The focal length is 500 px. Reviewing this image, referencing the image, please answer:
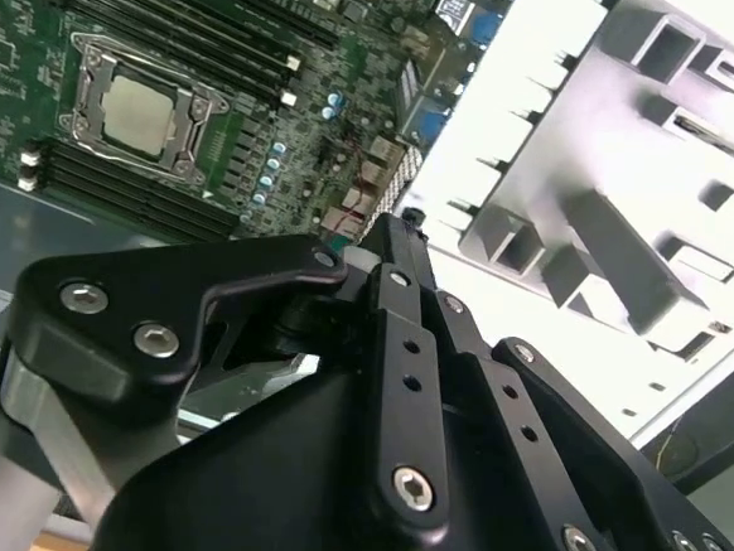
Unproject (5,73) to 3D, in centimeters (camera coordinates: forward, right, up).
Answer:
(31.6, -23.5, 13.1)

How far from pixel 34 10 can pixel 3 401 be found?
0.320 metres

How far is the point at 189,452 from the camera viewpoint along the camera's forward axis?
0.063 m

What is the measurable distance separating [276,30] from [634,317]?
0.263 metres

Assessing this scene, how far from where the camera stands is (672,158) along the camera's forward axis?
0.348 meters

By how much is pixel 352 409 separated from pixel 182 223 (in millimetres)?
324

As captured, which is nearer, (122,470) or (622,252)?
(122,470)

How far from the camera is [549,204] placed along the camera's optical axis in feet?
1.215

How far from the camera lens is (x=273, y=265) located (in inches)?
3.96

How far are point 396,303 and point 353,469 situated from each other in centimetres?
4.6

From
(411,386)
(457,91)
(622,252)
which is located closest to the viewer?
(411,386)

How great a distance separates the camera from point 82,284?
74 mm

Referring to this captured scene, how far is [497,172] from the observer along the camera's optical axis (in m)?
0.364

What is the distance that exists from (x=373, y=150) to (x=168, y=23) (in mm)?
147

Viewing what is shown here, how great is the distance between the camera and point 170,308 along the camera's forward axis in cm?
7.8

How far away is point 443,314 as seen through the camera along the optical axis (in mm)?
119

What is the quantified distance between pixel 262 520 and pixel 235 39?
1.004ft

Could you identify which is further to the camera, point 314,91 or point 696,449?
point 696,449

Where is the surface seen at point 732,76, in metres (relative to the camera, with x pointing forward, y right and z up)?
(0.302, 0.222, 0.121)

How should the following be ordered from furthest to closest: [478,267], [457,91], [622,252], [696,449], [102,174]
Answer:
[696,449] → [478,267] → [102,174] → [622,252] → [457,91]

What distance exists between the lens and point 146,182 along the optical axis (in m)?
0.353

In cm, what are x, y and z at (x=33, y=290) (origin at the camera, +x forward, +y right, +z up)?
(6.8, -4.7, -0.2)

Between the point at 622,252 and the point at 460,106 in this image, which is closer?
the point at 460,106
